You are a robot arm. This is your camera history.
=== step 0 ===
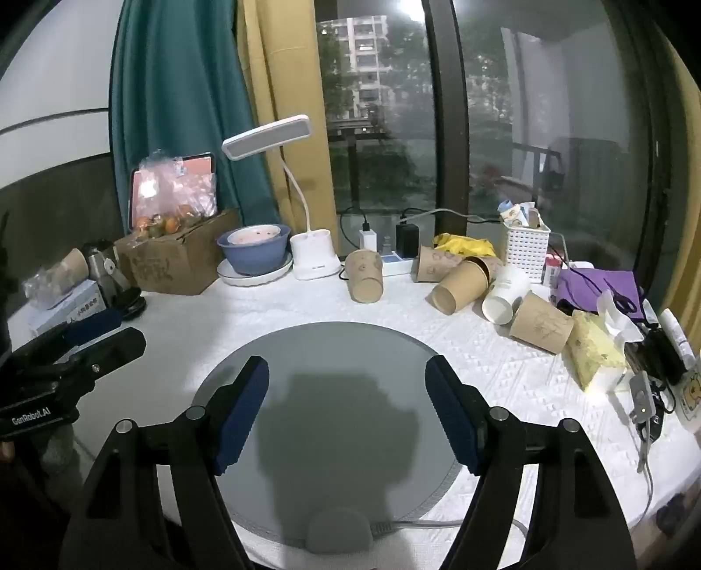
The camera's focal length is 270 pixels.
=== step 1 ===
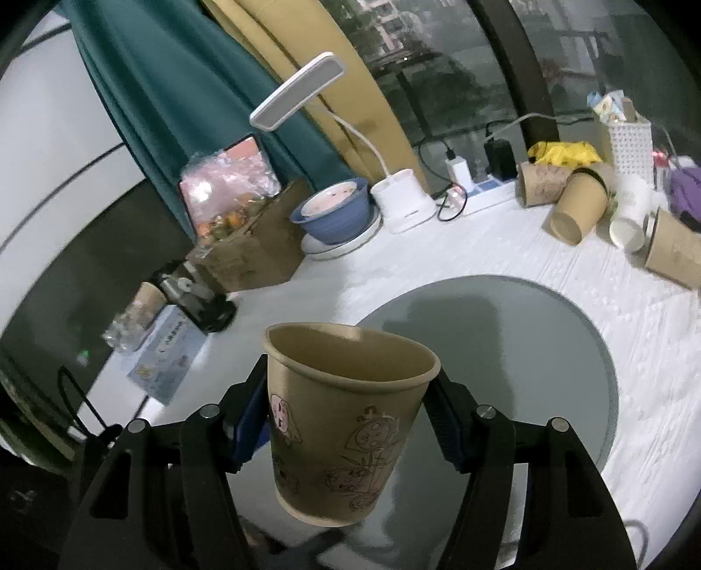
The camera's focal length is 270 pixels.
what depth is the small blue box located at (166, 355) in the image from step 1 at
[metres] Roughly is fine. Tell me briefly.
Close to 0.42 metres.

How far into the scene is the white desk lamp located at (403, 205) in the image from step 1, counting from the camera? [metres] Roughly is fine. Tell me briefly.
Depth: 0.49 metres.

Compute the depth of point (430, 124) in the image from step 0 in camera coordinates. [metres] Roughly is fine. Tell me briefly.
Somewhere near 0.57 metres.

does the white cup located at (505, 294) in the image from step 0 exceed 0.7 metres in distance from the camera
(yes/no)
No

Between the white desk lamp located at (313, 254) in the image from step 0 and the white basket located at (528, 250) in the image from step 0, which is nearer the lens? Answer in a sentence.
That's the white basket.

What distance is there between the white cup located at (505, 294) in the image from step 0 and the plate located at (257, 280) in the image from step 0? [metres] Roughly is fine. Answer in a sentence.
I get 0.46 metres.

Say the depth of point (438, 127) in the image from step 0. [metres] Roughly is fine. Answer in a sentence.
It's about 0.54 metres away.

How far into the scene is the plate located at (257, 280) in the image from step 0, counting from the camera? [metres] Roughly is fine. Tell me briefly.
0.54 metres, roughly.

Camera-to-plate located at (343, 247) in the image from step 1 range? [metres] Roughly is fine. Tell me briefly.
About 0.48 metres.

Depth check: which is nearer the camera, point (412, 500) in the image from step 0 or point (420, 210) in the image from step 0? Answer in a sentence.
It's point (412, 500) in the image from step 0.

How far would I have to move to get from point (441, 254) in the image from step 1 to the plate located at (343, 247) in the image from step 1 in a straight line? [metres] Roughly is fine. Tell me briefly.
Around 0.18 metres, point to point.

